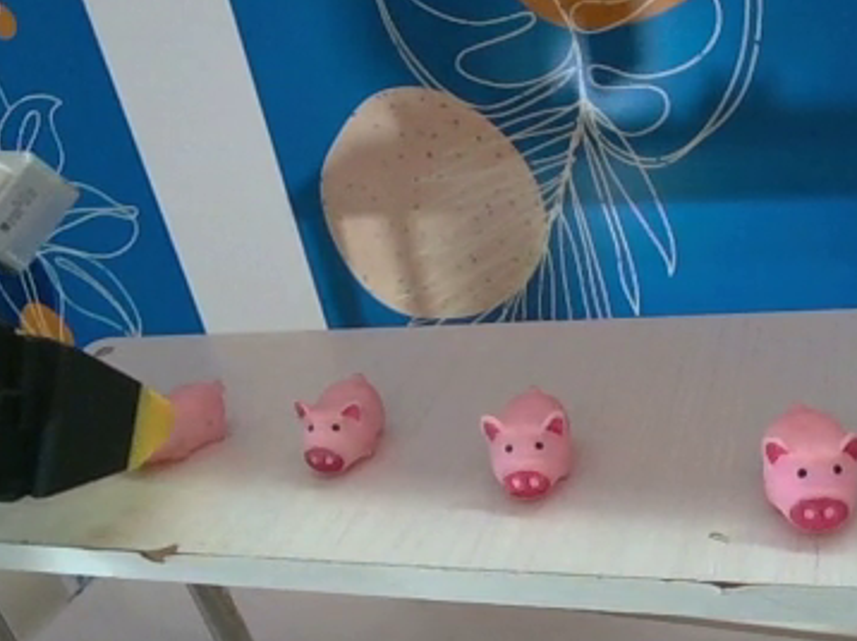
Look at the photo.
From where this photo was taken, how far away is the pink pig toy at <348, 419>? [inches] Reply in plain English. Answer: The camera sees the pink pig toy at <348, 419> at a depth of 15 inches.
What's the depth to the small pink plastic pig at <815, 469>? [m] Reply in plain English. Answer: The depth of the small pink plastic pig at <815, 469> is 0.30 meters.
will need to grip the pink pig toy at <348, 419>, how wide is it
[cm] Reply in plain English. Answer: The pink pig toy at <348, 419> is approximately 4 centimeters in width.
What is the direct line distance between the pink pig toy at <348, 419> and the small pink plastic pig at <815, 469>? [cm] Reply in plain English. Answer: The distance separating the pink pig toy at <348, 419> and the small pink plastic pig at <815, 469> is roughly 19 centimeters.
